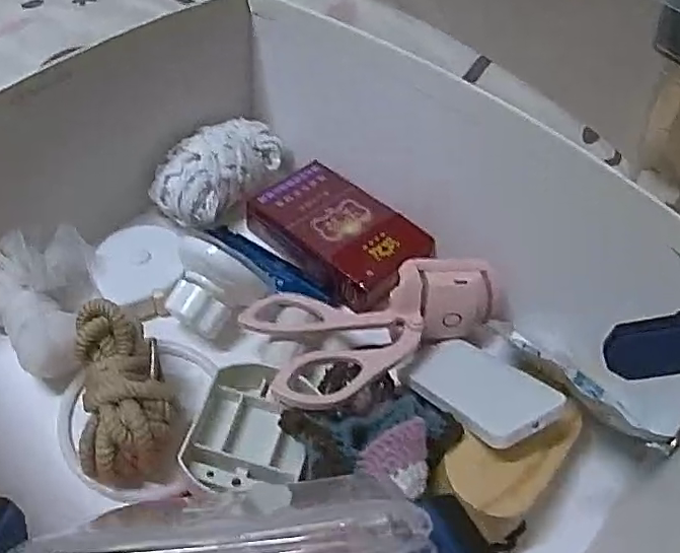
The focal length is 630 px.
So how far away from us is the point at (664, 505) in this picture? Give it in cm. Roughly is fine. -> Roughly 19 cm from the viewpoint.
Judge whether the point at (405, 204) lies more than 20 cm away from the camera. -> yes
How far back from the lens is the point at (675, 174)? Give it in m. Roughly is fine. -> Estimated at 0.33 m.
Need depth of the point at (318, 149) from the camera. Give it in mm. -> Around 365 mm.
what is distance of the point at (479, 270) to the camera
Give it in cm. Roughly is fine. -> I'd say 30 cm.
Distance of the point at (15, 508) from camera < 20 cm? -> yes
